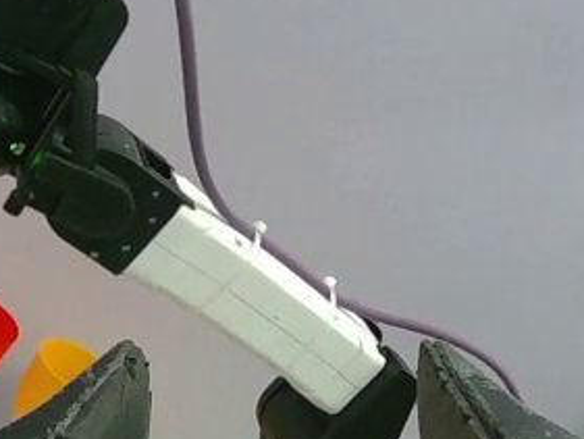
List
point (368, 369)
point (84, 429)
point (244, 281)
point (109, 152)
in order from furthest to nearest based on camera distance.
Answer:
point (368, 369)
point (244, 281)
point (109, 152)
point (84, 429)

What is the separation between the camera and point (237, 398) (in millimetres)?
964

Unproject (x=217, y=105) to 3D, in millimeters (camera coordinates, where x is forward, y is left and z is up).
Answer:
(875, 80, 121)

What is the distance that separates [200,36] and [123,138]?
0.442 meters

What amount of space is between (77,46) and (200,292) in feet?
0.494

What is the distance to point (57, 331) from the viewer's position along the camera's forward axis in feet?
3.103

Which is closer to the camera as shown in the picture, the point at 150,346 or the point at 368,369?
the point at 368,369

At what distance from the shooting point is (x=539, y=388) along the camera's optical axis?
3.106 ft

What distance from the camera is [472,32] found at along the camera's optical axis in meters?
0.853

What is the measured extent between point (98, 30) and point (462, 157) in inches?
22.05

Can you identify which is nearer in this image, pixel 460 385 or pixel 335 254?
pixel 460 385

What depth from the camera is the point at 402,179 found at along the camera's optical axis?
890 millimetres

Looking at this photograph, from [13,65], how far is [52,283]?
0.584 metres

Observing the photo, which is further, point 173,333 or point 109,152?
point 173,333

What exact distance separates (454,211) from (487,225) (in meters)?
0.041

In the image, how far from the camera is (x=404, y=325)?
88.9 cm

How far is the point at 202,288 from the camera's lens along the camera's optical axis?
1.511ft

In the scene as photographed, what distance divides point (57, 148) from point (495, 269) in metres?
0.626

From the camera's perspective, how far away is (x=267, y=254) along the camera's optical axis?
488 millimetres

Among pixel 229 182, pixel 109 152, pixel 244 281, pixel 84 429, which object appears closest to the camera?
pixel 84 429

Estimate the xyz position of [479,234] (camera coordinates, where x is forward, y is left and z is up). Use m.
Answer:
(0.904, -0.207, -0.017)

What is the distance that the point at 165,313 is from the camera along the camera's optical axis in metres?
0.940

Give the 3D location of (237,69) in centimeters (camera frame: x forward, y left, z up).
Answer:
(86.6, 5.7, 15.7)
